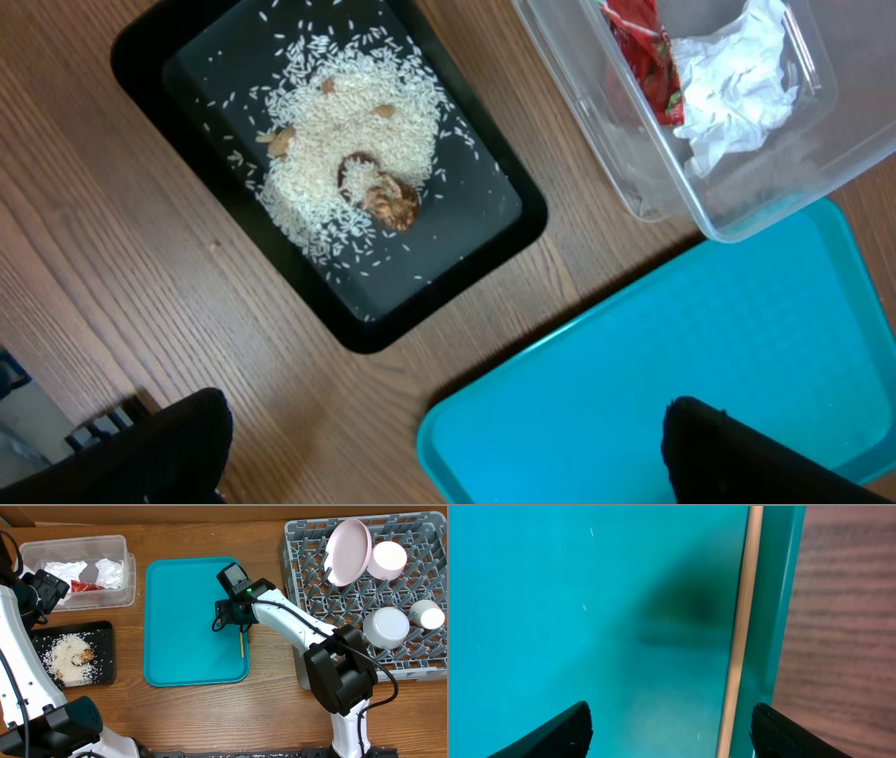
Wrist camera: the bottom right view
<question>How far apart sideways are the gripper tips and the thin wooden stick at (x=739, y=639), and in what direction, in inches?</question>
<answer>Probably 1.4 in right.</answer>
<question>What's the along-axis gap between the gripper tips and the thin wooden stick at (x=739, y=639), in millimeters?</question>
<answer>Around 33 mm to go.</answer>
